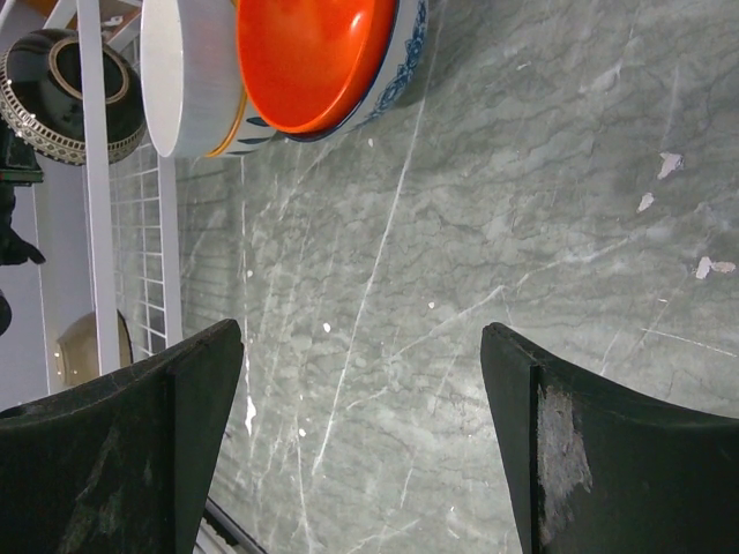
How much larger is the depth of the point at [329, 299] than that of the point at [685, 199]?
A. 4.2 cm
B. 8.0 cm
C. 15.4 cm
C.

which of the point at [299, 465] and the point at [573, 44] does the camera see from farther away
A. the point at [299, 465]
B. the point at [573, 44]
A.

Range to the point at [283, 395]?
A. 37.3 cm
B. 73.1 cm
A.

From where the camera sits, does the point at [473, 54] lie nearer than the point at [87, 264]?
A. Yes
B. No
A.

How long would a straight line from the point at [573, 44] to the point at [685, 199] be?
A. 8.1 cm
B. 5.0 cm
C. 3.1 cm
A.

